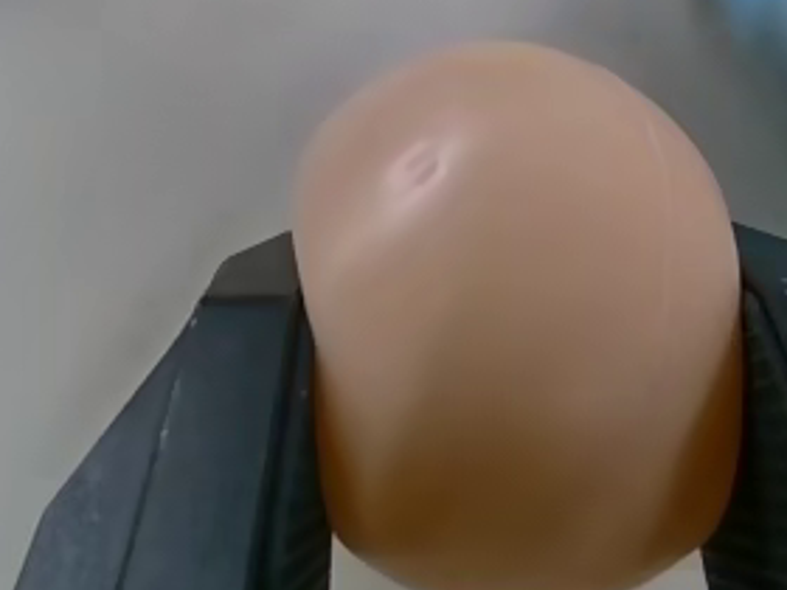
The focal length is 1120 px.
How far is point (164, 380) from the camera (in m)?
0.070
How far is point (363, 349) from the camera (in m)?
0.072
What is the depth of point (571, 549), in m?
0.071
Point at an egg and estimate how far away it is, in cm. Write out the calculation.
Position in the image: (512, 237)
Endpoints: (315, 350), (737, 303)
Span in the image = √((737 − 315)² + (350 − 303)²) = 425 px
Actual span ≈ 2.9 cm
Depth = focal length × actual span ÷ span in the image = 1120 × 2.9 ÷ 425 = 7.6 cm
